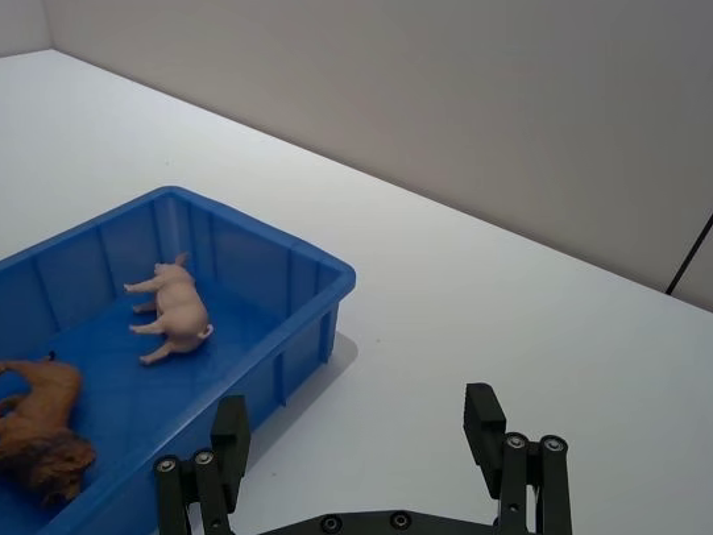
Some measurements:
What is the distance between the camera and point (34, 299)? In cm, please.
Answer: about 32.5 centimetres
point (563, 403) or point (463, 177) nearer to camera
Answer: point (563, 403)
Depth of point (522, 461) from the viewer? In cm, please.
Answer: about 14.5 centimetres
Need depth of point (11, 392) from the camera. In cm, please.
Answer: about 31.0 centimetres
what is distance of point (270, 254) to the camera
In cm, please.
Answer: about 36.2 centimetres
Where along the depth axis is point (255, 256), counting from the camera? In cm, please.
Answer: about 37.1 centimetres
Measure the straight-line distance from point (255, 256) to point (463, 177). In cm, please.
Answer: about 26.0 centimetres
